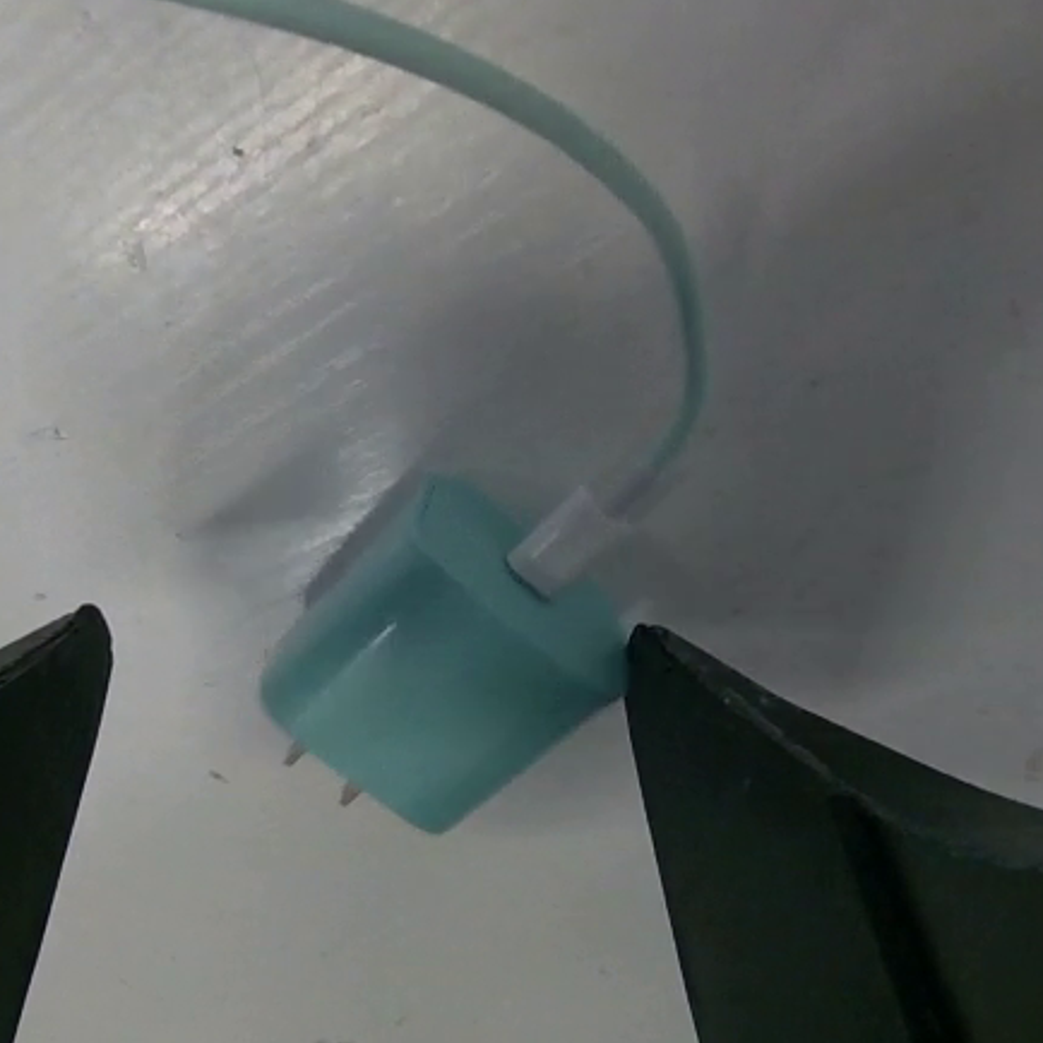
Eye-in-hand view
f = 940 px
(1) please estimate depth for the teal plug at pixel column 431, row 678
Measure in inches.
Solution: 5.4 inches
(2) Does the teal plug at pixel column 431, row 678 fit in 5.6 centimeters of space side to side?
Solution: Yes
